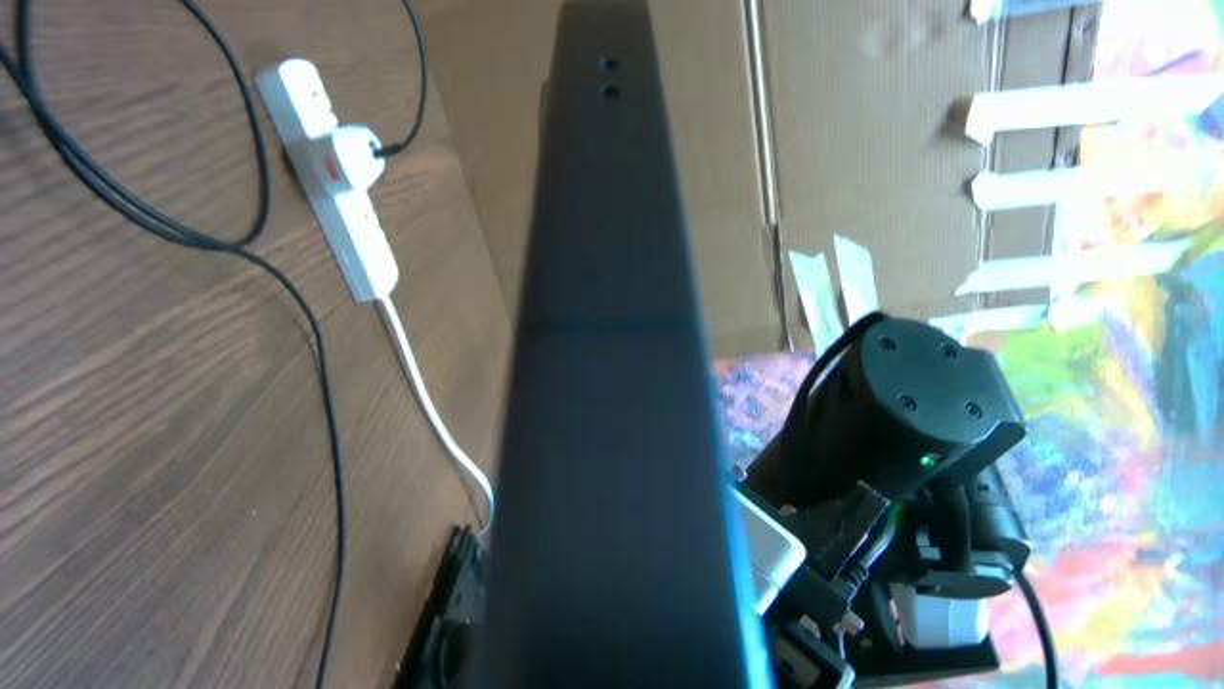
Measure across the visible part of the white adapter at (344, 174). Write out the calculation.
Physical size ≈ 6.5 cm
Edge pixels: (307, 191), (378, 159)
Apparent size = sqrt((378 - 307)^2 + (191 - 159)^2) = 78 px
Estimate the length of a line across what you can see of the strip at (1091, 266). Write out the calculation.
Physical size ≈ 31.2 cm
Edge pixels: (967, 281), (1178, 257)
Apparent size = sqrt((1178 - 967)^2 + (281 - 257)^2) = 212 px
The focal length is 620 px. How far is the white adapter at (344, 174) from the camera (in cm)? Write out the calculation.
Depth = focal length * physical size / apparent size = 620 * 6.5 / 78 = 51.7 cm
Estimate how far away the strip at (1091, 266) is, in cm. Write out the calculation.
Depth = focal length * physical size / apparent size = 620 * 31.2 / 212 = 91.2 cm
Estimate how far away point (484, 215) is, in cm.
92.6
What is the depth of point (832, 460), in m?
0.244
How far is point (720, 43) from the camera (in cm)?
81.0
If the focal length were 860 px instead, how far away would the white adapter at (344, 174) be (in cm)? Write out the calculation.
Depth = focal length * physical size / apparent size = 860 * 6.5 / 78 = 71.7 cm
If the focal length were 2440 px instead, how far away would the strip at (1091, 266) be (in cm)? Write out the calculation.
Depth = focal length * physical size / apparent size = 2440 * 31.2 / 212 = 359.1 cm
